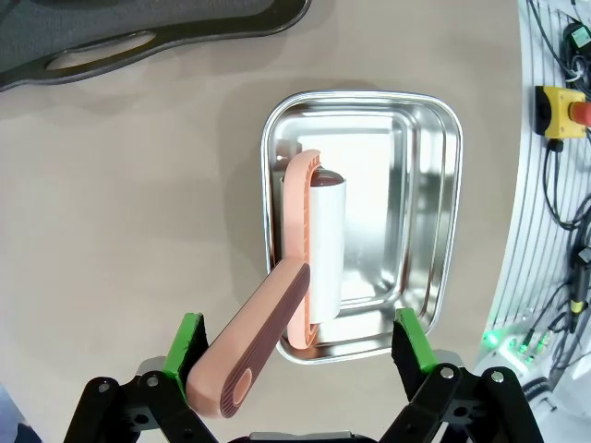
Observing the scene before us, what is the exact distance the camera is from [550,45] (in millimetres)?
369

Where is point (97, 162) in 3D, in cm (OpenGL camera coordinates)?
(-14.6, 4.7, -21.6)

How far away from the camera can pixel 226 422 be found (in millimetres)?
322

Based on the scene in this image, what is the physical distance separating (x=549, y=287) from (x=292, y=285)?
0.651m

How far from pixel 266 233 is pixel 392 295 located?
0.148 metres

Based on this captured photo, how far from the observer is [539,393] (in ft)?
1.403

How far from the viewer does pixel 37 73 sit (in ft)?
0.530

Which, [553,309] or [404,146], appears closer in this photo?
[404,146]

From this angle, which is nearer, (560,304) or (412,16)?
(412,16)

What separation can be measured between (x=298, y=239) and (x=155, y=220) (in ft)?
0.377

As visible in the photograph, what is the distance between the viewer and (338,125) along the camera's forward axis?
233 mm

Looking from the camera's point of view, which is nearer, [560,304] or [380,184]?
[380,184]

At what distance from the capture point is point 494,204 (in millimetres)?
281

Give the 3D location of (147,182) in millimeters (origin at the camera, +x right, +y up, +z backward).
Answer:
(-108, 32, -227)

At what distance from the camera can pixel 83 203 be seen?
0.733ft

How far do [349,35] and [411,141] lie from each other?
93mm

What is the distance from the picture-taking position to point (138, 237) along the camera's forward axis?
0.788 ft
